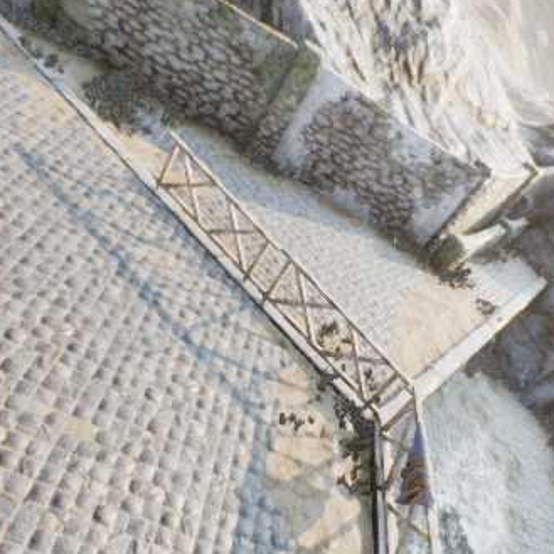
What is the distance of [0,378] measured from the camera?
6.87 m

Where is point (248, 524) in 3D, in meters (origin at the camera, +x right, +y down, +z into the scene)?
(-0.37, 3.34, 6.89)

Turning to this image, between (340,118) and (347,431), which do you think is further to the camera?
(340,118)

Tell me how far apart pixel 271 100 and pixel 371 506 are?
1116 cm

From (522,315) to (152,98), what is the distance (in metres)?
15.7

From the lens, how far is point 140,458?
6904 mm

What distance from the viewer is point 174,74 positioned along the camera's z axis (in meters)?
15.4

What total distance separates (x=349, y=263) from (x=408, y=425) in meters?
6.19

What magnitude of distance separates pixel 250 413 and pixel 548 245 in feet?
64.1

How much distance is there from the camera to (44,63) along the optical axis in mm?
13658

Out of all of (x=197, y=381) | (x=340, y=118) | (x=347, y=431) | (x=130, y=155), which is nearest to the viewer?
(x=197, y=381)

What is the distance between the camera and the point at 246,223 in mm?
13030

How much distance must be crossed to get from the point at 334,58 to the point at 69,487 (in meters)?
14.7

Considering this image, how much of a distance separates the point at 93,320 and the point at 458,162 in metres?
11.5

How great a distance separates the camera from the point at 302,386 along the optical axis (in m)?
9.57

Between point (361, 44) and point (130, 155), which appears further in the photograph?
point (361, 44)

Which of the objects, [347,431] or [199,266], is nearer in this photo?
[347,431]

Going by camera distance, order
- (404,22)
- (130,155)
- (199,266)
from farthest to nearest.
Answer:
(404,22), (130,155), (199,266)

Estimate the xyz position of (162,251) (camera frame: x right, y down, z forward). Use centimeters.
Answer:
(-215, -41, 1055)

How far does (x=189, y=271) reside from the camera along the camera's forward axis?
34.4ft

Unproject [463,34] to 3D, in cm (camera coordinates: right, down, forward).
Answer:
(926, -1166, 2763)

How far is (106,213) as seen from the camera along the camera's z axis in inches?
417

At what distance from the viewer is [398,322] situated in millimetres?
13156
